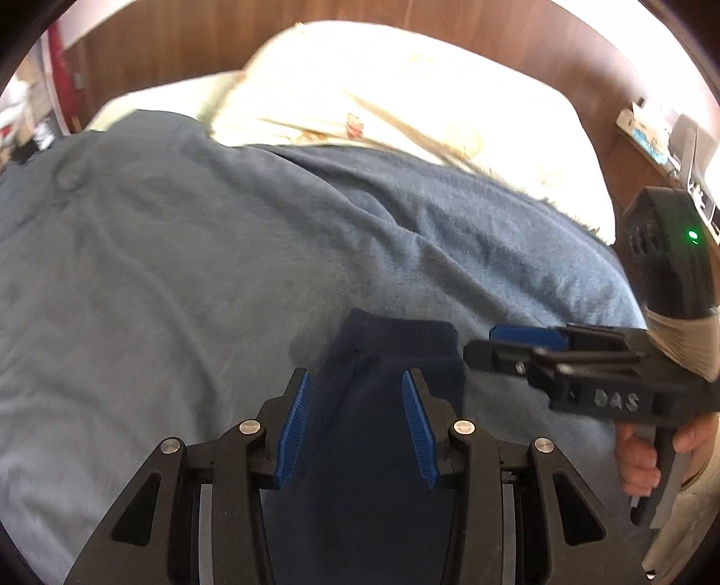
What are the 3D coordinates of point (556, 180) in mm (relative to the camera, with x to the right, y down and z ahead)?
(266, -166, 266)

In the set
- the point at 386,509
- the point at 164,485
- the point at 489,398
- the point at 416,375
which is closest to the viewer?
the point at 164,485

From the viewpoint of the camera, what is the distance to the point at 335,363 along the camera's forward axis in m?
0.206

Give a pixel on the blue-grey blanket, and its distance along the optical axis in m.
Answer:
(203,270), 0.231 m

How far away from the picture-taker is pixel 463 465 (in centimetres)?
6.2

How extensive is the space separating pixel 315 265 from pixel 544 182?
0.309 m

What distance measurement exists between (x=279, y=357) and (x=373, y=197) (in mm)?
178

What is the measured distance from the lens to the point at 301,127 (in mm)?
296

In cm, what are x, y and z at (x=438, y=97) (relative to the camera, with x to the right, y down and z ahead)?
(10.0, -25.2, 25.5)

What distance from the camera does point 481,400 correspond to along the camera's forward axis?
0.207 m

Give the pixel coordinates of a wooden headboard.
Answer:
(180, 50)

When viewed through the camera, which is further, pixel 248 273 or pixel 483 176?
pixel 483 176

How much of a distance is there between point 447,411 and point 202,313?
207 millimetres

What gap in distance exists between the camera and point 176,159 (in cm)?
26.4

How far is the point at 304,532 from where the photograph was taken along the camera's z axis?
5.65 inches

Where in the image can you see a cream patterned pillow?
[405,86]

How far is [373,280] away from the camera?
0.246 meters

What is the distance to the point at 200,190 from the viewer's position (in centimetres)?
26.3

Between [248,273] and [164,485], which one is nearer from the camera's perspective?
[164,485]
